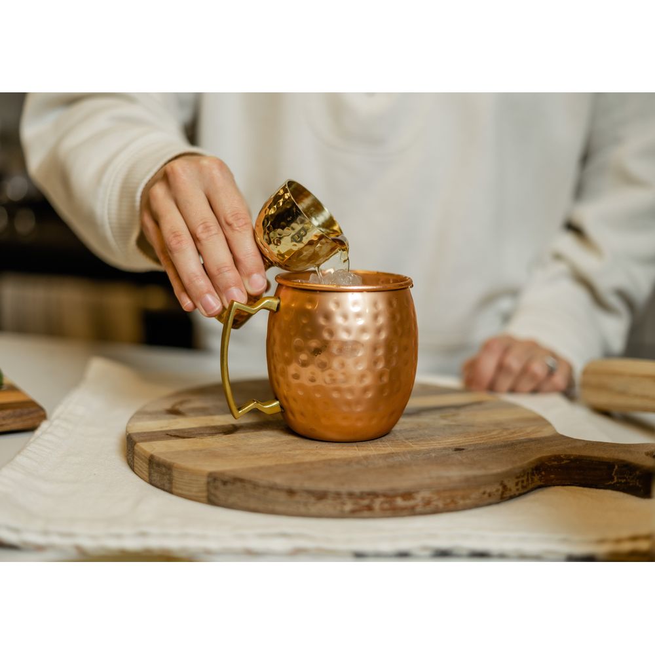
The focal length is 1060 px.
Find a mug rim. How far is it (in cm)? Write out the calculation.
Position in the image: (380, 286)
Edges: (275, 280), (412, 282)
Apparent size = sqrt((412 - 275)^2 + (282 - 280)^2) = 137 px
True size: about 8.2 cm
Depth = focal length * true size / apparent size = 1060 * 8.2 / 137 = 63.4 cm
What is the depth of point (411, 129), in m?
0.91
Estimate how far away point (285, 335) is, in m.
0.62
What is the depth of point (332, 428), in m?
0.62
